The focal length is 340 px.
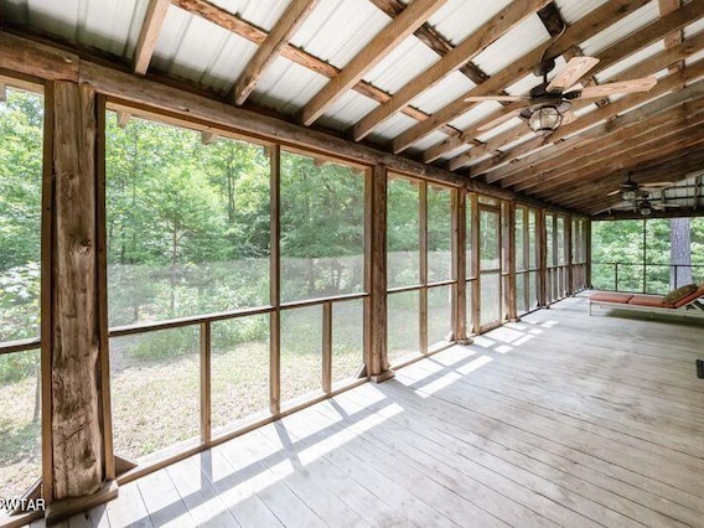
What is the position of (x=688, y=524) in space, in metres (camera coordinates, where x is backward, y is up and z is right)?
(-1.97, -1.47, 1.89)

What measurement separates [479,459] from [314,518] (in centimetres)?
131

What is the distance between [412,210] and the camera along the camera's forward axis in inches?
201

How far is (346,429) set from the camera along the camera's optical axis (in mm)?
2981

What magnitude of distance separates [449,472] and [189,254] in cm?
263

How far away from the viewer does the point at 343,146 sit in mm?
3551

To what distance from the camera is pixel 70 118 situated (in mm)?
1958

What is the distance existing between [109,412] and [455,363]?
392 cm

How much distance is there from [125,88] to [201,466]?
8.77 ft

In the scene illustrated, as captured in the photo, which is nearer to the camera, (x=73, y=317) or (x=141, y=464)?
(x=73, y=317)

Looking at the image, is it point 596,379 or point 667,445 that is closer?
point 667,445

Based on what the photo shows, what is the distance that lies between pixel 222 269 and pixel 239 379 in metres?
1.01

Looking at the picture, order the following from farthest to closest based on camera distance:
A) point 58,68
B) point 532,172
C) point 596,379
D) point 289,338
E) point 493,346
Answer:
point 532,172 → point 493,346 → point 596,379 → point 289,338 → point 58,68

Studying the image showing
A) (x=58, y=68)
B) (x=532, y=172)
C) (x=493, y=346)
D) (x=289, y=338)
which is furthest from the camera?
(x=532, y=172)

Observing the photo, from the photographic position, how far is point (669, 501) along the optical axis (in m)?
2.15

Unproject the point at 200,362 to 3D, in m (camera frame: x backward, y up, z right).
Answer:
(-2.70, -0.80, -1.24)

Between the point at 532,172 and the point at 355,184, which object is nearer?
the point at 355,184

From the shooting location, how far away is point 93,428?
210cm

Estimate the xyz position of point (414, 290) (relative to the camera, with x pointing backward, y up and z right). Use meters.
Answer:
(-4.80, -0.37, 0.88)

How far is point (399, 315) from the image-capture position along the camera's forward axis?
4.67 m

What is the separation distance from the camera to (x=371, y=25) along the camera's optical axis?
2305 mm

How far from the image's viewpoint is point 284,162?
140 inches

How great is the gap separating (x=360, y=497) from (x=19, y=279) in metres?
2.46
